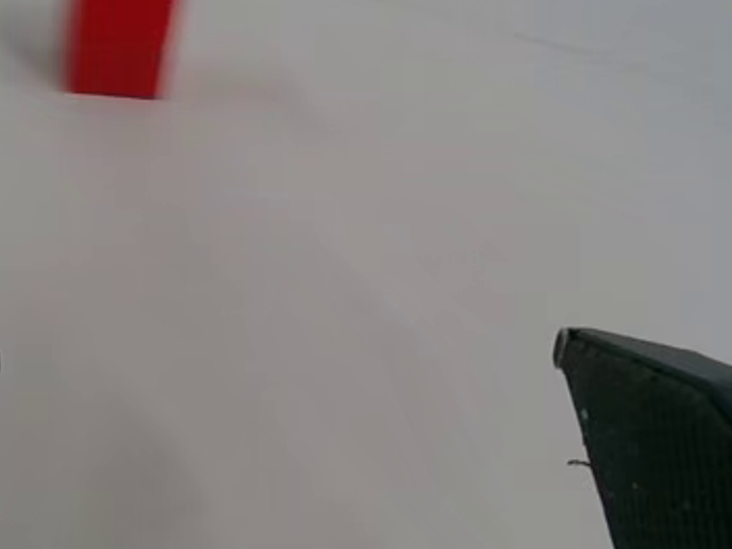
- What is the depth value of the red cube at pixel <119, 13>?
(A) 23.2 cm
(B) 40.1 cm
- A
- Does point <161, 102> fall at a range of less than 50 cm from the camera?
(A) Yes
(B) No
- A
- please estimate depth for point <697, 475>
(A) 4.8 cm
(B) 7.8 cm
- B
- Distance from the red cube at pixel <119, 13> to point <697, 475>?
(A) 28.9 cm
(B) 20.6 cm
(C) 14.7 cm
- B
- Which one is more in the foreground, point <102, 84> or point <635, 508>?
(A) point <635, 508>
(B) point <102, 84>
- A
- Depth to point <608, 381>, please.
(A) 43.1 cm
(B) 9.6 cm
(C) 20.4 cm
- B
